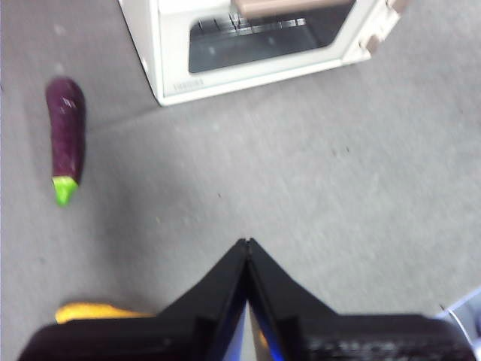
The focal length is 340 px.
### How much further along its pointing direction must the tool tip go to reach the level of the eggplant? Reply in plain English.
Roughly 31 cm.

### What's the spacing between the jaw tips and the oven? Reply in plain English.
Around 41 cm, I'd say.

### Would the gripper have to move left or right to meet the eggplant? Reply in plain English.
Left!

